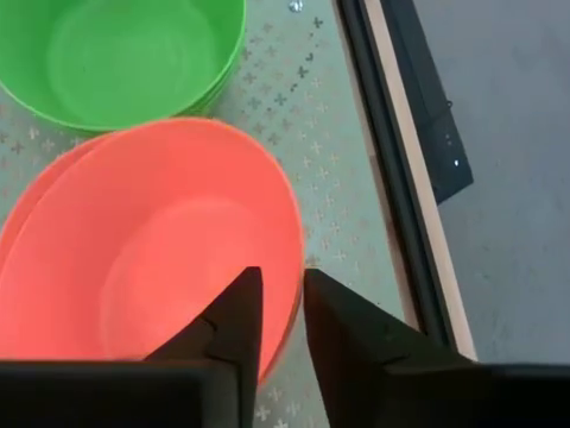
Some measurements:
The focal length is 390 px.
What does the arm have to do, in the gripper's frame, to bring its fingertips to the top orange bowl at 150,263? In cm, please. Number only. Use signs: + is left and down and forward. (5.1, 2.1, 5.2)
